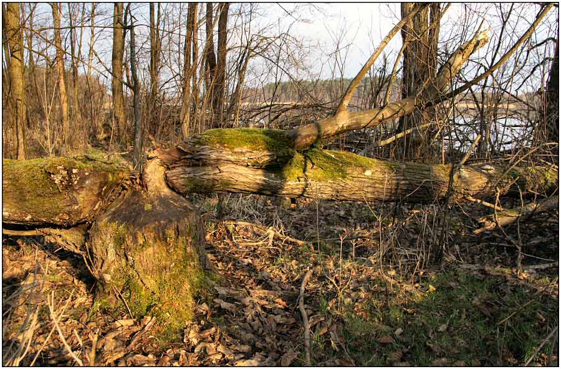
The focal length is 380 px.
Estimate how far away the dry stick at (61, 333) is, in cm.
178.8
